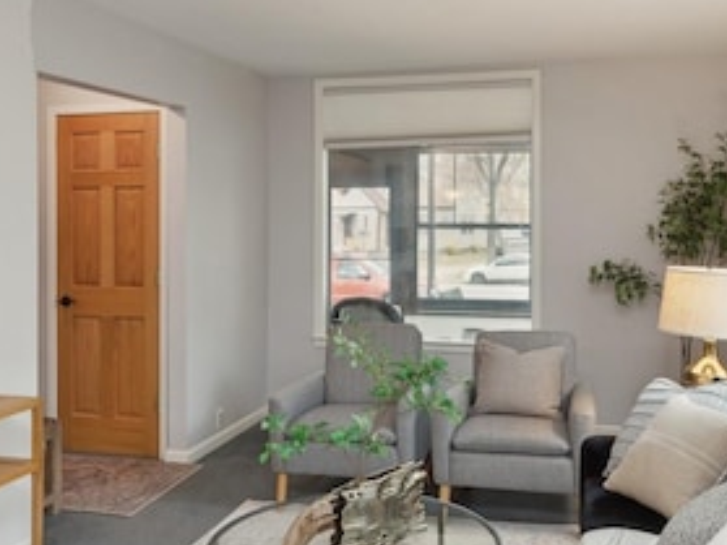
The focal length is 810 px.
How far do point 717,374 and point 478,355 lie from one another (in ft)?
4.11

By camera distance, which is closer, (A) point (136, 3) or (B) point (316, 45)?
(A) point (136, 3)

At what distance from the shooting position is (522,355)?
4.21m

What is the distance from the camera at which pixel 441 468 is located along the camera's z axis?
12.7 feet

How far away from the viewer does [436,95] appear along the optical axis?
17.6ft

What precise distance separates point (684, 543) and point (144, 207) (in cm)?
379

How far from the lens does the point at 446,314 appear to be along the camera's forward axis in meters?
5.49

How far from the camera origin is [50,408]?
4600 mm

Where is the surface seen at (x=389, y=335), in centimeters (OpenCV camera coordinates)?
(15, 34, 452)

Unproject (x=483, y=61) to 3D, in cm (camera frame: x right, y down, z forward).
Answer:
(76, -133, 501)

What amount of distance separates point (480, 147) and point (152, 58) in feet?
7.09

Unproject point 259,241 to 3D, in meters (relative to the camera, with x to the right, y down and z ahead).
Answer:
(-0.71, -0.22, 5.67)

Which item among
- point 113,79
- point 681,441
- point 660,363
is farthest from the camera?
point 660,363

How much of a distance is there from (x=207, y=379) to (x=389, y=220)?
63.1 inches

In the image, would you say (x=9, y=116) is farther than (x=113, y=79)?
No

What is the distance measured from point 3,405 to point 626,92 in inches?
153

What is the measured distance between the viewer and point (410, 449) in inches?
155

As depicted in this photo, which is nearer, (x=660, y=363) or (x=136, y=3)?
(x=136, y=3)

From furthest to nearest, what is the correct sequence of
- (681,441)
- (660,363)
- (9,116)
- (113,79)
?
(660,363)
(113,79)
(9,116)
(681,441)

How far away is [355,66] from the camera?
205 inches

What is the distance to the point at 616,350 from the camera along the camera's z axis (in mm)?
5059

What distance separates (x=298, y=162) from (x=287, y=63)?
76cm

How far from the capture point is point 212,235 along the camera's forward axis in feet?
16.5
